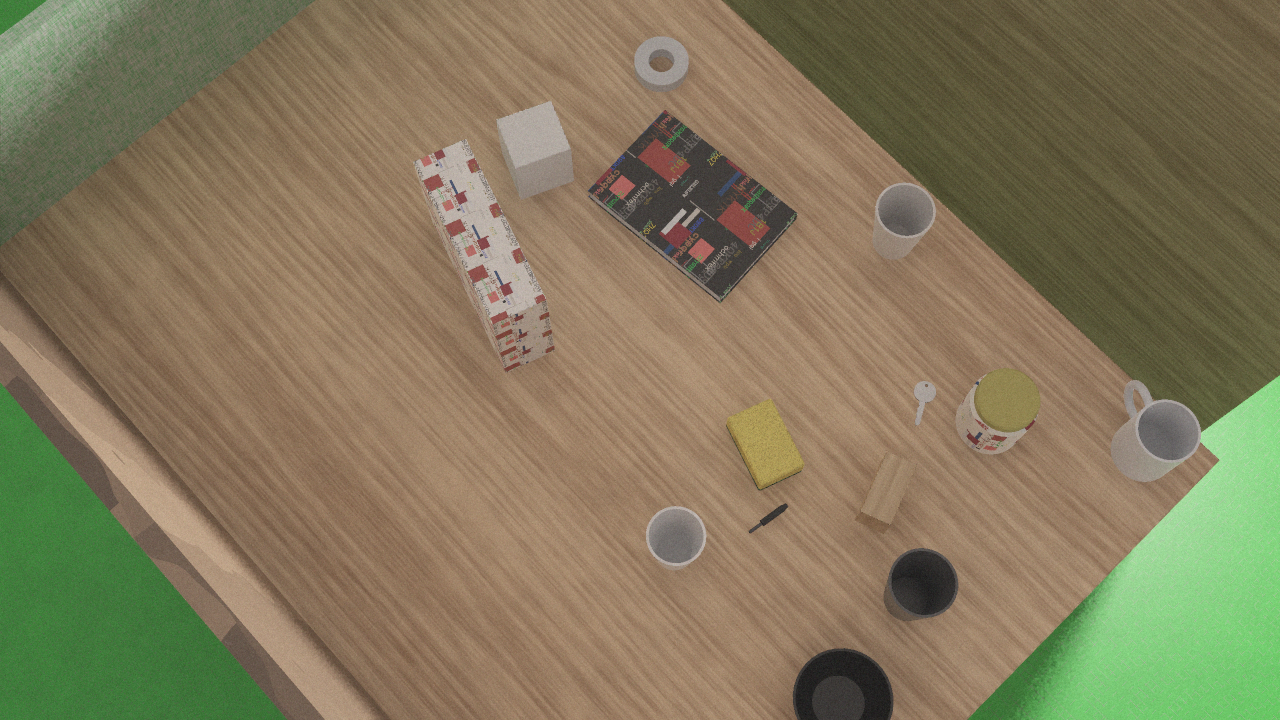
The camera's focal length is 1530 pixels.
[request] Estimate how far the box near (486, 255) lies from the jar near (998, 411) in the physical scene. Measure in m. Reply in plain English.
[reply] I get 0.58 m.
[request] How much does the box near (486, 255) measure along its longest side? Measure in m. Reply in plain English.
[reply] It's 0.26 m long.
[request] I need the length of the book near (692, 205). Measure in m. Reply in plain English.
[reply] Around 0.21 m, longest side.
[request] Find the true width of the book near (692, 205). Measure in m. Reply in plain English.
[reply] The book near (692, 205): about 0.15 m.
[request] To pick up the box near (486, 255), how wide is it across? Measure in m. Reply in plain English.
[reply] 0.07 m, roughly.
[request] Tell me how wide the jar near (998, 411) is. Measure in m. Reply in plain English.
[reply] Somewhere near 0.07 m.
